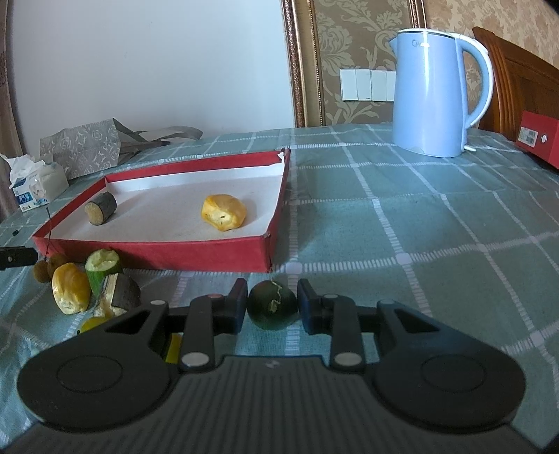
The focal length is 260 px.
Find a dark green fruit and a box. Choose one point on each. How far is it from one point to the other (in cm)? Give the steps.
Dark green fruit: at (272, 308), depth ≈ 11.6 cm
Box: at (156, 229), depth ≈ 27.2 cm
Gap across the image ≈ 13.4 cm
Depth gap = 27.2 − 11.6 = 15.6 cm
Distance = √(gap across the image² + depth gap²) = √(13.4² + 15.6²) = 20.6 cm
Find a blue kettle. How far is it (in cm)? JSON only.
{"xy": [432, 117], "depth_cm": 36.3}
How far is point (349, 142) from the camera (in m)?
0.467
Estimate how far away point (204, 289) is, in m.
0.191
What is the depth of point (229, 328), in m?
0.087
